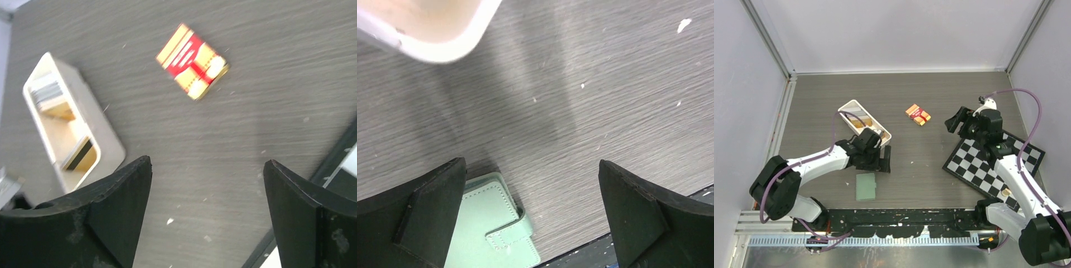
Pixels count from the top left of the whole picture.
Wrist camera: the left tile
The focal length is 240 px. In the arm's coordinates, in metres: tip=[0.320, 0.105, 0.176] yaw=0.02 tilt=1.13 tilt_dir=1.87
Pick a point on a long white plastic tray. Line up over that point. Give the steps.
Long white plastic tray: pixel (104, 137)
Where the gripper would land: (277, 169)
Offset right in the image ~ -0.264 m
Offset up in the image ~ 0.052 m
Image right, in the arm's axes = (cos(yaw), sin(yaw)) = (cos(0.02), sin(0.02)) = (1.000, 0.020)
Image up, in the arm's axes = (-sin(yaw), cos(yaw)) = (-0.020, 1.000)
Move = offset right * image right + offset up * image up = -0.264 * (1.000, 0.020) + 0.052 * (-0.020, 1.000) = (-0.265, 0.047) m
New position = tip + move = (0.320, 0.105) + (-0.265, 0.047) = (0.055, 0.152) m
Length of the move = sqrt((-0.265)**2 + 0.047**2) = 0.269 m
Lined up already (within 0.02 m)? 0.269 >= 0.02, so no
